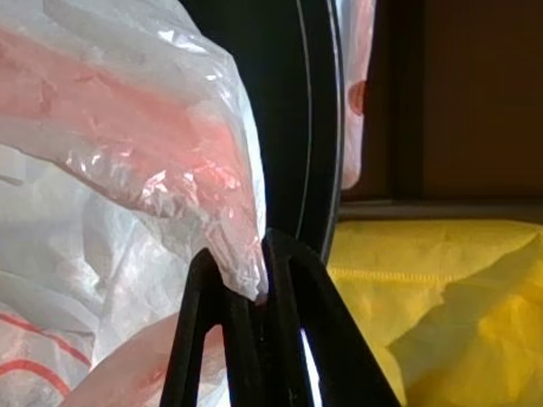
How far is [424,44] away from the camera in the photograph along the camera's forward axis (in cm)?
113.3

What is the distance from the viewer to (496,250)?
0.803 metres

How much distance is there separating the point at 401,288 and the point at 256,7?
0.527 meters

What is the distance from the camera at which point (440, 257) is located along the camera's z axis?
0.827m

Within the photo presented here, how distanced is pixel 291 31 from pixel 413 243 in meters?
0.498

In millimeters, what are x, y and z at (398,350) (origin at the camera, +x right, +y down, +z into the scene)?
(139, 167, 876)

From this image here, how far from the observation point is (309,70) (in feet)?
1.240

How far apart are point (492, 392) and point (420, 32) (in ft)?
1.736

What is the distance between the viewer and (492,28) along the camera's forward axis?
1.076 meters

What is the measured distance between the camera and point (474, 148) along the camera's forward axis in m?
1.118

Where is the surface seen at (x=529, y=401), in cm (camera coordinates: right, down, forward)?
(26.1, 20.4, 80.2)

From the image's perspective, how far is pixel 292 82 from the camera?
0.381 m

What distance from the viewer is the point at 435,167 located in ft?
3.779
